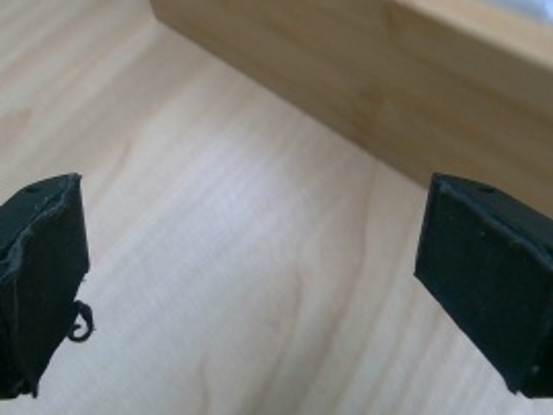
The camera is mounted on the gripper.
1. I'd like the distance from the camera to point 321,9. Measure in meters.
0.156 meters.
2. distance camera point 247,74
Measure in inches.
8.7 inches.
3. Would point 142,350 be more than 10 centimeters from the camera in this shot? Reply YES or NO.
YES.
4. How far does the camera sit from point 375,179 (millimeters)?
191 millimeters.
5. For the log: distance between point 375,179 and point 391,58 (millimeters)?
55 millimeters.
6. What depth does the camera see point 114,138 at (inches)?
8.2 inches.
